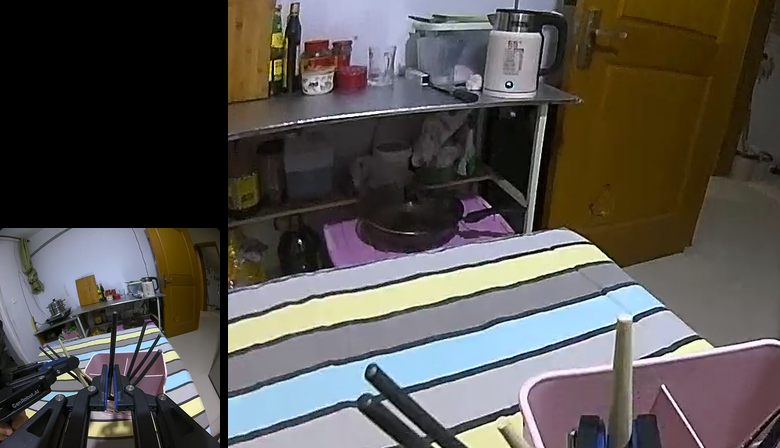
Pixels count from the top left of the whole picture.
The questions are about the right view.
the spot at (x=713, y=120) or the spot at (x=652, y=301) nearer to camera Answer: The spot at (x=652, y=301) sits closer.
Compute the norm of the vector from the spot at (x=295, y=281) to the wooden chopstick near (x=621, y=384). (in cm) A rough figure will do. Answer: Somewhere around 45cm.
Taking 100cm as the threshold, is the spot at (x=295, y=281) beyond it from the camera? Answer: no
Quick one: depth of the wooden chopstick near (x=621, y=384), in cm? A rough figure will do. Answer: Roughly 11cm from the viewpoint.
